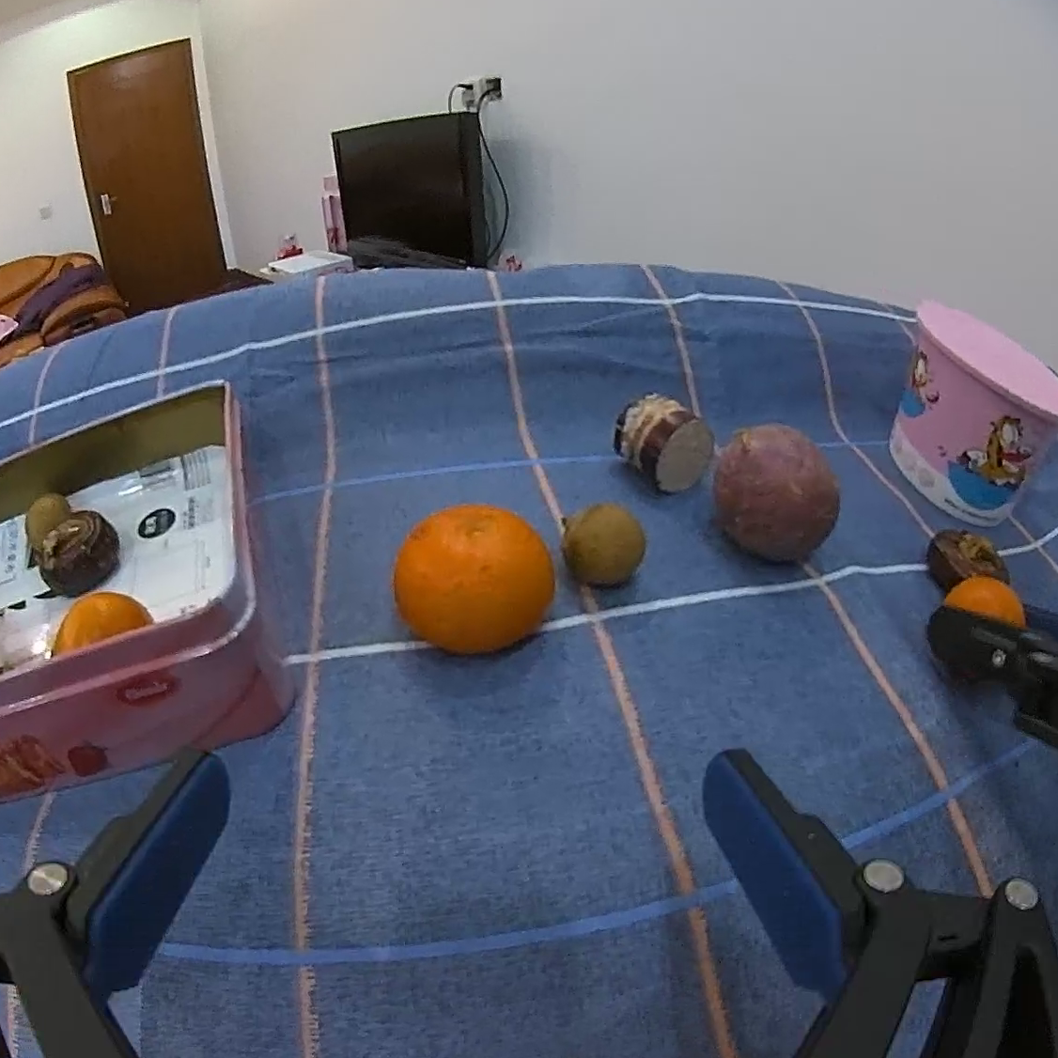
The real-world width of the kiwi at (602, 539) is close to 0.027 m.
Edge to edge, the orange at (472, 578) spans 0.045 m.
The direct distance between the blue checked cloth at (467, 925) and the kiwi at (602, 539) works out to 0.117 m.
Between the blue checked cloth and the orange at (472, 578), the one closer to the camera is the blue checked cloth.
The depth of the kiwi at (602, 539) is 0.174 m.
